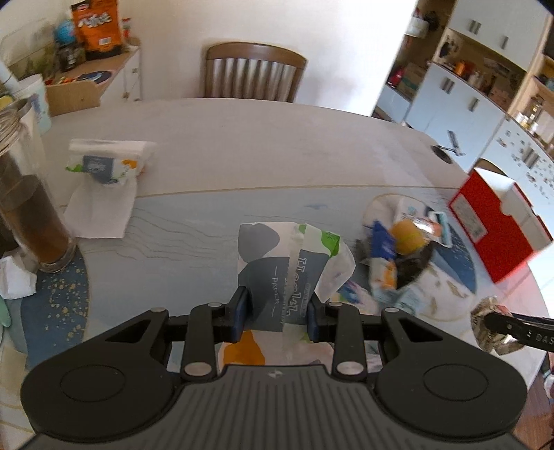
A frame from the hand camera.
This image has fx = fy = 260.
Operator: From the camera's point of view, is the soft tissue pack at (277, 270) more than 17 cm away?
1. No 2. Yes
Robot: 1. No
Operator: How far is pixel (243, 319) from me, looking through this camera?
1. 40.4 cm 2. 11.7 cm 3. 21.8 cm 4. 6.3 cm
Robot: 2. 11.7 cm
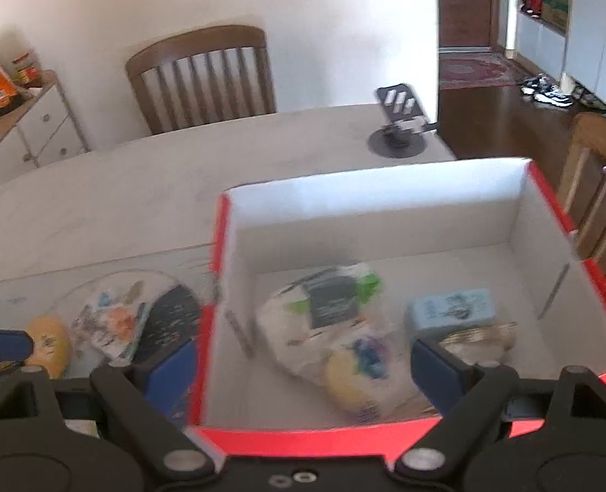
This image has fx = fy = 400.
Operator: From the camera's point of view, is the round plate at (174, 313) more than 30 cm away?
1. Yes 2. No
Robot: 1. Yes
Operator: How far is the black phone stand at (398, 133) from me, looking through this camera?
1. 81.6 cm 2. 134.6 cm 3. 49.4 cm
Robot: 3. 49.4 cm
